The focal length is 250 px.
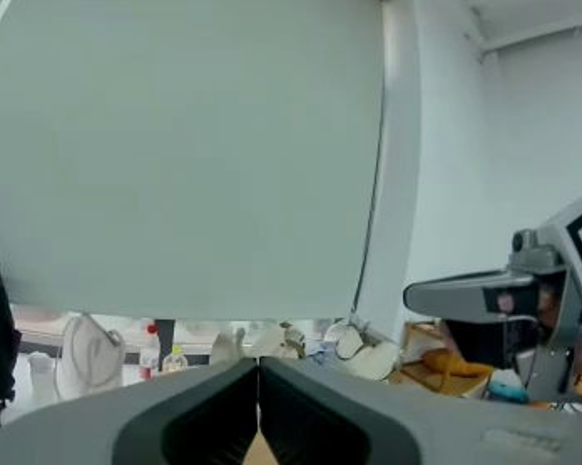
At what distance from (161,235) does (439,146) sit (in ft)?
4.507

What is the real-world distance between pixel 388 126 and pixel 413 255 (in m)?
0.708

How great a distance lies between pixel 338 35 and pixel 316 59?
255 millimetres

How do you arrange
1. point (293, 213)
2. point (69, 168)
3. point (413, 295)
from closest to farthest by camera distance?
point (413, 295) → point (69, 168) → point (293, 213)

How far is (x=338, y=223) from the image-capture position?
1198 mm

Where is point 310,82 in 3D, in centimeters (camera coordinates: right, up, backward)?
(9.8, 68.3, -105.9)

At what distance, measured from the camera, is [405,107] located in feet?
3.986

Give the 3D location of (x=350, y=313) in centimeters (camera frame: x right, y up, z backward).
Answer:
(31.2, -42.0, -127.3)

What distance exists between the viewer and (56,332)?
66.0cm

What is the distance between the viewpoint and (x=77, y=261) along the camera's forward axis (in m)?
0.636

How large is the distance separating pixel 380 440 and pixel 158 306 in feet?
2.948

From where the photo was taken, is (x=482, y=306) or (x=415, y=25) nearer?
(x=482, y=306)

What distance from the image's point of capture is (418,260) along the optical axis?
1.146 metres

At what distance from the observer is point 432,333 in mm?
1036

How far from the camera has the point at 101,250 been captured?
67.6 cm

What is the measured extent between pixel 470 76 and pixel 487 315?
86.16 inches

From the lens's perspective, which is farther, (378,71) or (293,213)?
(378,71)

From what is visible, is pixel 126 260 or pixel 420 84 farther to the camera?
pixel 420 84

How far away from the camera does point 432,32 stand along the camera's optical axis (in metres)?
1.231

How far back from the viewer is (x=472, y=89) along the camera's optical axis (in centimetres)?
151.7

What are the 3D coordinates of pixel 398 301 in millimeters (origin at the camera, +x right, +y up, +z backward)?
(500, -318, -1112)

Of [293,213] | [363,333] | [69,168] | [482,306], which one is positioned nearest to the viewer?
[482,306]

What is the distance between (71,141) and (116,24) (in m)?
0.465
